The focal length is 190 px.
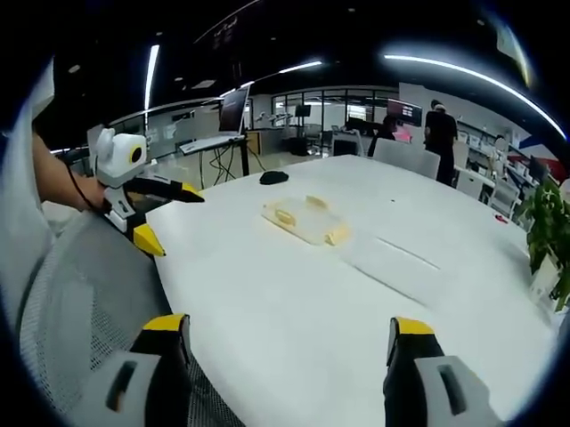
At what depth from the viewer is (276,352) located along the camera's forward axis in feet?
0.562

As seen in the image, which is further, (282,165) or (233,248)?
(282,165)

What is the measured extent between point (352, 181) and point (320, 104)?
5.512m

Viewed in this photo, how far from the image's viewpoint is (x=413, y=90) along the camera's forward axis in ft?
9.750

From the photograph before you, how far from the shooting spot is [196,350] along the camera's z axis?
164 millimetres

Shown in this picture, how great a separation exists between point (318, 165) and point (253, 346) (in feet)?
2.657

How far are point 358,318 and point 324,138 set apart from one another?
17.814 feet

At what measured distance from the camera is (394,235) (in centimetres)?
35.2

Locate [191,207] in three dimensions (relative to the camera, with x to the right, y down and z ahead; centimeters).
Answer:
(-26.7, -5.5, 48.1)

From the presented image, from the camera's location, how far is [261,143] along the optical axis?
471.7 centimetres

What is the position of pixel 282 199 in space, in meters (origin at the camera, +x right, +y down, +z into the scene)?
(-0.009, -0.073, 0.498)

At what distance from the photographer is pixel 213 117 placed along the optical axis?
15.682 feet

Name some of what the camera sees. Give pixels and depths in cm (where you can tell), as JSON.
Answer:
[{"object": "white table", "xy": [267, 302], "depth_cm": 23.2}, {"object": "mesh chair", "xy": [89, 294]}, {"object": "clear container", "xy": [305, 218]}]

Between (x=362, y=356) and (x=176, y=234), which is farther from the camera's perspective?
(x=176, y=234)

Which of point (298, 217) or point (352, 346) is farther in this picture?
point (298, 217)

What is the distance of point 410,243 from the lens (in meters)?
0.328

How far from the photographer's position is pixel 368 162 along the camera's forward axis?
970 millimetres

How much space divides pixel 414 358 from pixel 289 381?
0.462ft
